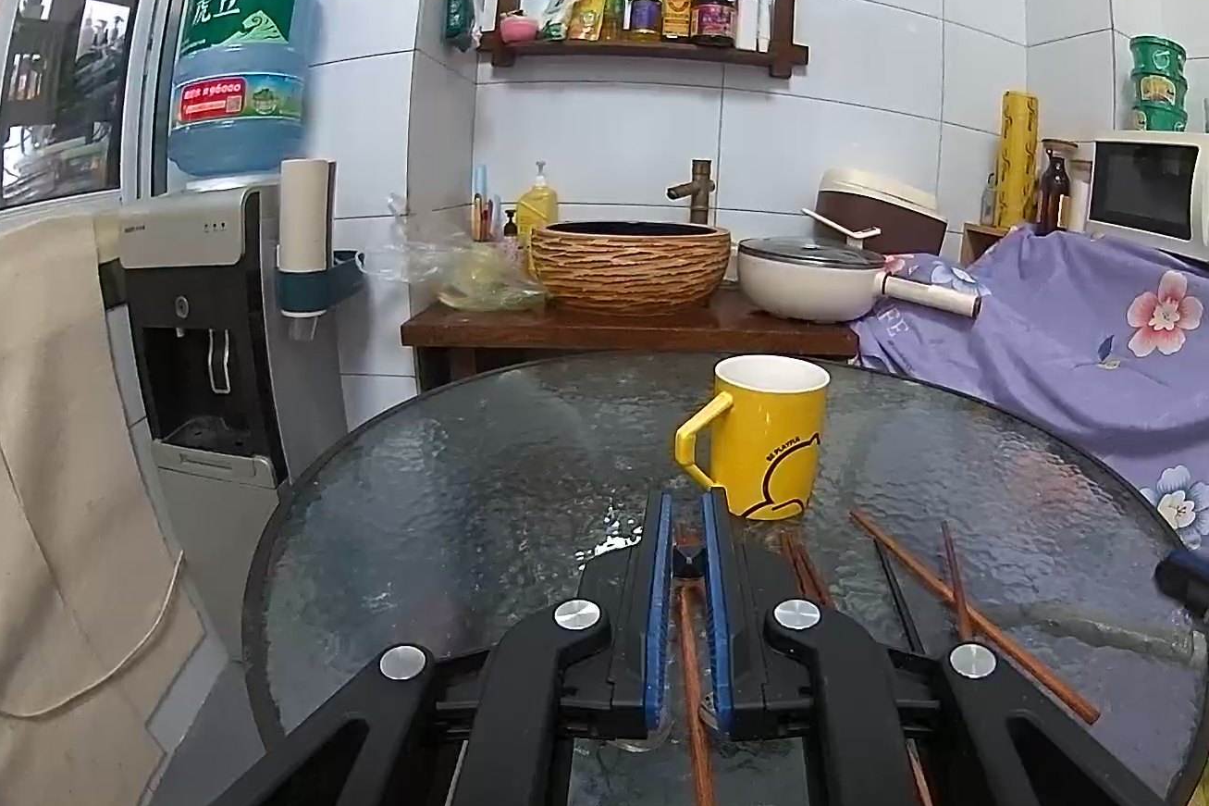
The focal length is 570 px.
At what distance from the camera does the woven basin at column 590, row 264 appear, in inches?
37.0
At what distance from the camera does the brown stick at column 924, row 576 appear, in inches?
13.4
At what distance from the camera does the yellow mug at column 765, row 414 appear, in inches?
15.2
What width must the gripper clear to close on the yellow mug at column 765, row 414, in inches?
4.0
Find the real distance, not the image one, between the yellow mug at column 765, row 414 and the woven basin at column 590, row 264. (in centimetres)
62.6
